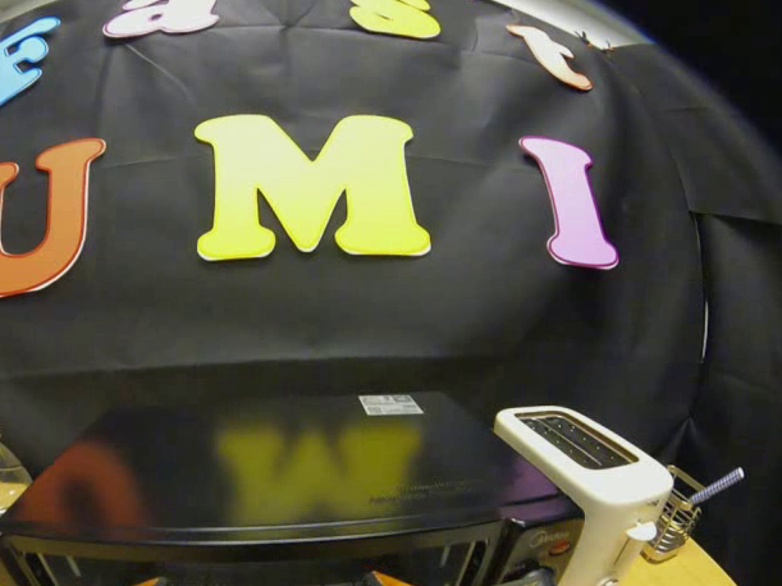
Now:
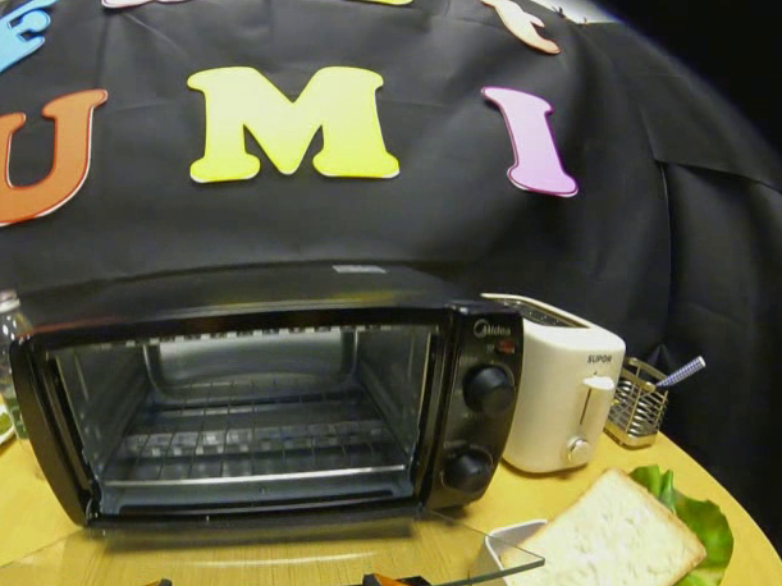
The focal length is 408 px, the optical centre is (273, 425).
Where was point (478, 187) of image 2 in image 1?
[515, 264]
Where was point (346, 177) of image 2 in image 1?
[371, 255]
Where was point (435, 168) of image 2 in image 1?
[470, 242]
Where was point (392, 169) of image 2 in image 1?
[422, 245]
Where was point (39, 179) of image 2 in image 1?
[32, 246]
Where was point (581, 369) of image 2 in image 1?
[626, 518]
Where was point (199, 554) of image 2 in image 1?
out of view
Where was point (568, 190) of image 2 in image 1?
[609, 260]
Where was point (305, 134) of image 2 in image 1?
[326, 202]
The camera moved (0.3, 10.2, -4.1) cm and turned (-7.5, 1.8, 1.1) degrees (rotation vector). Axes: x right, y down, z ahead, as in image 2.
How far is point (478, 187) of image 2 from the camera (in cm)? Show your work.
In image 1: (515, 264)
Lens distortion: too large to triangulate
Estimated depth ≈ 52.2 cm
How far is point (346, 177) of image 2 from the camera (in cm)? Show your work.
In image 1: (371, 255)
Lens distortion: too large to triangulate
Estimated depth ≈ 53.2 cm
